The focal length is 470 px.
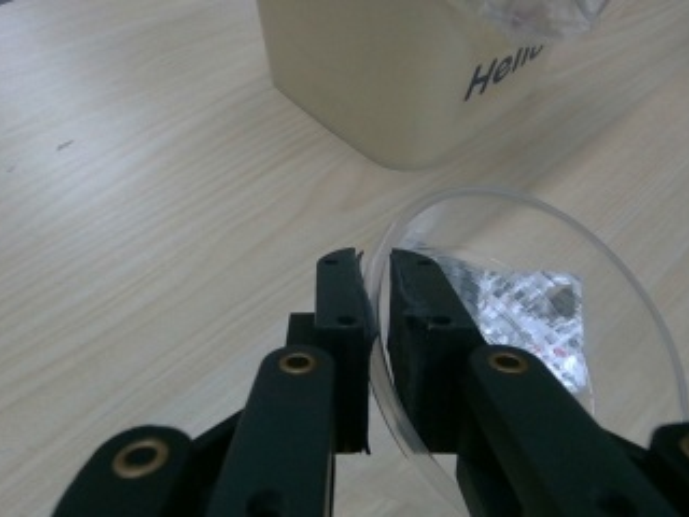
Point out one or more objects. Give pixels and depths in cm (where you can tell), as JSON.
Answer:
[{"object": "clear round plastic lid", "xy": [571, 231]}, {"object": "crumpled silver foil packet", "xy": [526, 309], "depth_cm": 20.4}]

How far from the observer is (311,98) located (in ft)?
0.936

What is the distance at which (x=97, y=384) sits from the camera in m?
0.198

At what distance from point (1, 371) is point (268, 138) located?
18.3 centimetres

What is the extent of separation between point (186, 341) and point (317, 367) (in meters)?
0.156

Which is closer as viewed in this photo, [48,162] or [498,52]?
[498,52]

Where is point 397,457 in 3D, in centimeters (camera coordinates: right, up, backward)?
(2.1, -7.8, -18.3)

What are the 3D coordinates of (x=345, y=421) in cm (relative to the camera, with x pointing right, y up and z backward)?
(0.0, -2.8, -8.0)

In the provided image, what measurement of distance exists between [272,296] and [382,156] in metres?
0.105

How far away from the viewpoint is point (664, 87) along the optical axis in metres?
0.318

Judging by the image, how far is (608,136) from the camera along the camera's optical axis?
0.290 m

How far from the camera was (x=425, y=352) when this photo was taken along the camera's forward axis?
3.13 inches

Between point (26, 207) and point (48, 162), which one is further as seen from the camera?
point (48, 162)

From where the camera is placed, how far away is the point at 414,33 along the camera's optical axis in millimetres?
200

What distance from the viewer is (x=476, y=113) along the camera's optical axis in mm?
267

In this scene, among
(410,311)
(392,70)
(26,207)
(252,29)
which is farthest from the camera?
(252,29)

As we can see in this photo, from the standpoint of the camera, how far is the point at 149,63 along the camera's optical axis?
33.3 cm

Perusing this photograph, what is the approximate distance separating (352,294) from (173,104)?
0.874 ft
